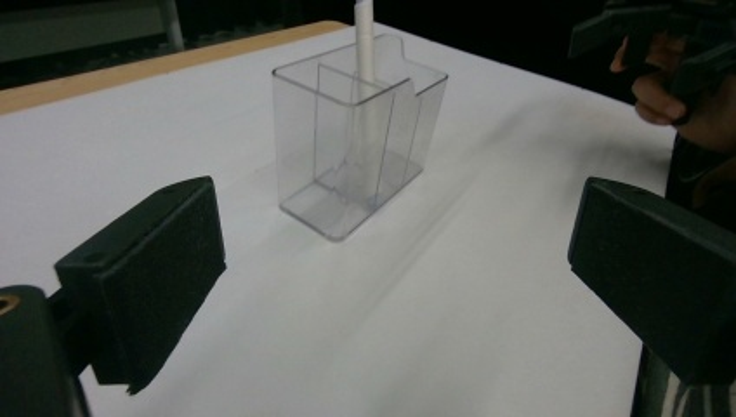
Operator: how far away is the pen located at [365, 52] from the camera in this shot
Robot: 27.4 centimeters
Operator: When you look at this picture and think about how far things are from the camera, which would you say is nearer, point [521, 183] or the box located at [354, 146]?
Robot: the box located at [354, 146]
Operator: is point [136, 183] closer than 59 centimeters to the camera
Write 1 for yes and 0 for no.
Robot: 1
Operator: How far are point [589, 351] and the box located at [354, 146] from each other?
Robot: 17.9 centimeters
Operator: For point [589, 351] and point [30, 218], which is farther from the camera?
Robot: point [30, 218]
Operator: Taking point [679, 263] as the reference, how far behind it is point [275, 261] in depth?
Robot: 17.8 centimeters
